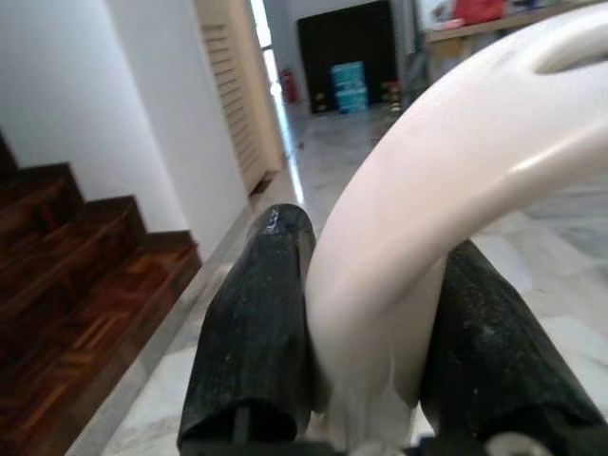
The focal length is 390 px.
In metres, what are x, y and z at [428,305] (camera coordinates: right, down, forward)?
(0.018, 0.012, 0.056)

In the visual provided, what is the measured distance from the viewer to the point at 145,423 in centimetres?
95.8

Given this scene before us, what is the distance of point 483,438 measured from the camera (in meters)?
0.060

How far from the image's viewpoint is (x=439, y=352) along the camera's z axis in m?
0.061

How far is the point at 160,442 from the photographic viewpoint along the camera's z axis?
2.975 ft

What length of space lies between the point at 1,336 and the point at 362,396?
117.8 centimetres

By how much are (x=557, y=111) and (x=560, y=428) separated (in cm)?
4.7

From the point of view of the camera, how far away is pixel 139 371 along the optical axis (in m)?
1.049

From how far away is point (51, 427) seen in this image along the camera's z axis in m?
0.816

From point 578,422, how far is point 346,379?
0.116 ft

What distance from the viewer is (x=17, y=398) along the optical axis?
878mm

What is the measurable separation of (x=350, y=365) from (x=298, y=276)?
17 mm

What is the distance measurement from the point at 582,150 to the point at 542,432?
43 millimetres

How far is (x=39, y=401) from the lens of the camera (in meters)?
0.864

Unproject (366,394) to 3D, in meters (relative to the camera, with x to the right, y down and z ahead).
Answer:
(0.010, 0.028, 0.062)

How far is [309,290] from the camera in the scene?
0.061m

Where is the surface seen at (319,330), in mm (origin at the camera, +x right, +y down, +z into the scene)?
(2, 16, 58)
